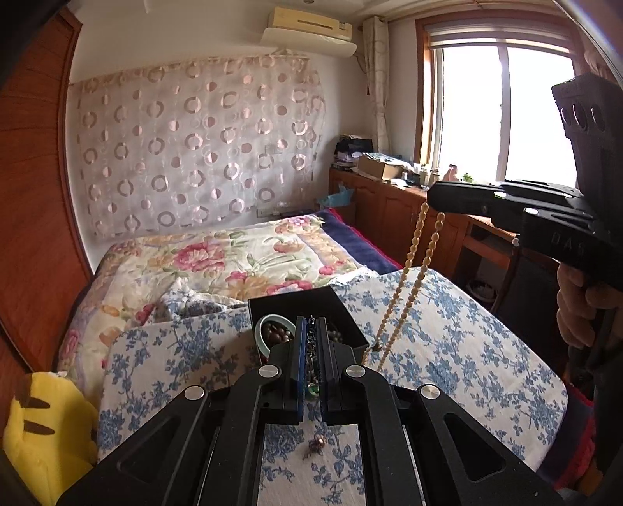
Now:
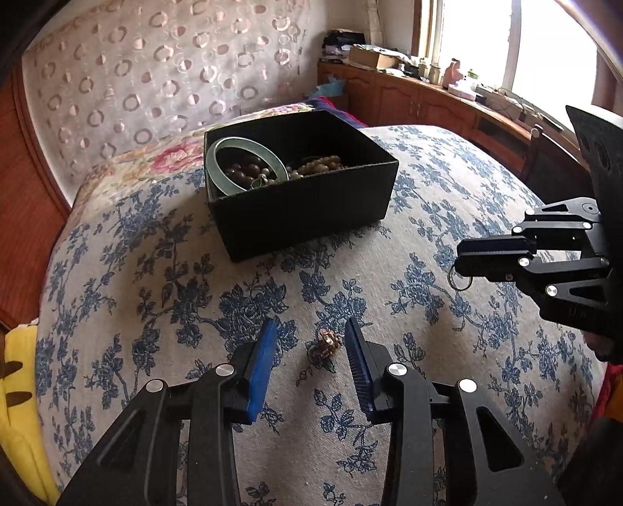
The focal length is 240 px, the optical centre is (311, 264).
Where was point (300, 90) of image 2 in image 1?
[312, 195]
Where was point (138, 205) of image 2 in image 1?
[191, 333]
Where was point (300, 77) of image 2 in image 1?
[313, 183]
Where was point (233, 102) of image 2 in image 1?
[251, 201]
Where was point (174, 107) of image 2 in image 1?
[197, 198]
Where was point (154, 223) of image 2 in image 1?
[209, 354]
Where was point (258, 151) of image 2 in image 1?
[284, 323]
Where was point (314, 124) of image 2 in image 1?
[322, 297]
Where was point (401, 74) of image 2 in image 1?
[404, 184]
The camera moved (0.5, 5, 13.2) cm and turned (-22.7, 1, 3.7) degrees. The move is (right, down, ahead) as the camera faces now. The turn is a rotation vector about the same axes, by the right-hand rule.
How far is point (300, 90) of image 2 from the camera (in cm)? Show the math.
Match in image 1: (312, 195)
Lens distortion: too large to triangulate
Estimated depth ≈ 170.7 cm
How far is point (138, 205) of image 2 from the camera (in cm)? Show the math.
Match in image 1: (191, 333)
Lens distortion: too large to triangulate
Estimated depth ≈ 21.1 cm
